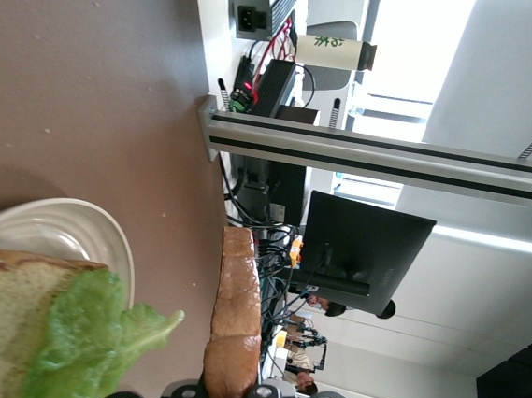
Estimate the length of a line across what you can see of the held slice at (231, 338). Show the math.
Real span ~ 1.7 cm
Opposite edges: (210, 336), (260, 341)
Span in the image = sqrt((260 - 210)**2 + (341 - 336)**2) = 50 px
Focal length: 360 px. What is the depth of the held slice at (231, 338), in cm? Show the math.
Depth = focal length * real span / span in the image = 360 * 1.7 / 50 = 12.2 cm
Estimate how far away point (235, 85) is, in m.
0.560
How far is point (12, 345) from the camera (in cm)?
20.0
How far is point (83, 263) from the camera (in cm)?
25.5
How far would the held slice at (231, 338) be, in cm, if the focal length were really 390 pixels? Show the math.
Depth = focal length * real span / span in the image = 390 * 1.7 / 50 = 13.3 cm
